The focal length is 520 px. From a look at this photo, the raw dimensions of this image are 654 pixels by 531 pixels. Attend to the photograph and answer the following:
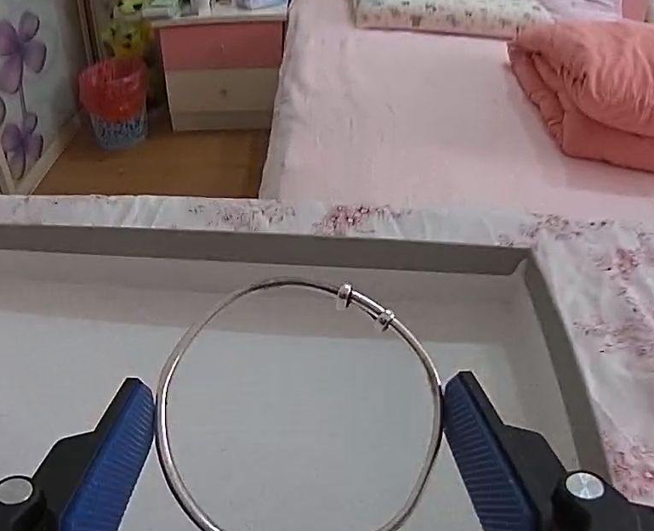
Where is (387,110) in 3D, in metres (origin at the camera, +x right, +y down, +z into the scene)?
(0.128, -0.321, 1.058)

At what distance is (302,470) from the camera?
0.169m

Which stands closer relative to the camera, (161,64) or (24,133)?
(24,133)

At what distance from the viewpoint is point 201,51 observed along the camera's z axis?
165.2 centimetres

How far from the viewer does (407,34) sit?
4.698ft

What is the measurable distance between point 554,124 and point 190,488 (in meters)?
1.073

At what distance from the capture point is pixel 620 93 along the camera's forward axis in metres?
0.824

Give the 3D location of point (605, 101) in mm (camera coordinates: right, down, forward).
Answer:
(513, -294, 831)

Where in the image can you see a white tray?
[217,238]

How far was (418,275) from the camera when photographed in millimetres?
220

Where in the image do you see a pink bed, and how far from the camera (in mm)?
[429,123], 1026 mm

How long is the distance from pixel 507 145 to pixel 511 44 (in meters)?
0.478

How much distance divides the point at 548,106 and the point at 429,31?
1.858 feet

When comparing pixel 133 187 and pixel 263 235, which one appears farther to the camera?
pixel 133 187

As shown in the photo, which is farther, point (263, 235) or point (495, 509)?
point (263, 235)

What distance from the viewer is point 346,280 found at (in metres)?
0.221

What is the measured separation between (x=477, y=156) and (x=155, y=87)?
4.548 ft

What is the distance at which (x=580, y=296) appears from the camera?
0.782 ft

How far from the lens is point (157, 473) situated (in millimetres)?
164
